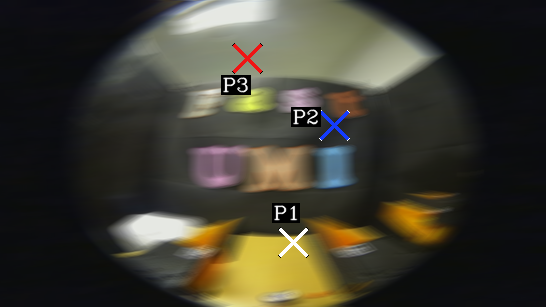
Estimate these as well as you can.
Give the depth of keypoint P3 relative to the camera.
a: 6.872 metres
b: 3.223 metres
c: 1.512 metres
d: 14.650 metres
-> c
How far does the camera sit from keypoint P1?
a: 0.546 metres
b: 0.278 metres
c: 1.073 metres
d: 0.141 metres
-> a
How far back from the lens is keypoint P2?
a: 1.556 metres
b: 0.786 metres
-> b
